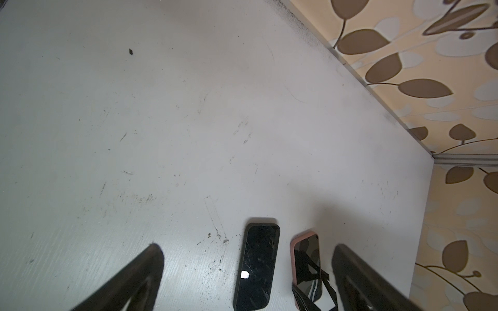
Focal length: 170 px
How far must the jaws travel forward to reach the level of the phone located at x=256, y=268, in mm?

Roughly 141 millimeters.

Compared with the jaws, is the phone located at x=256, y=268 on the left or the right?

Right!

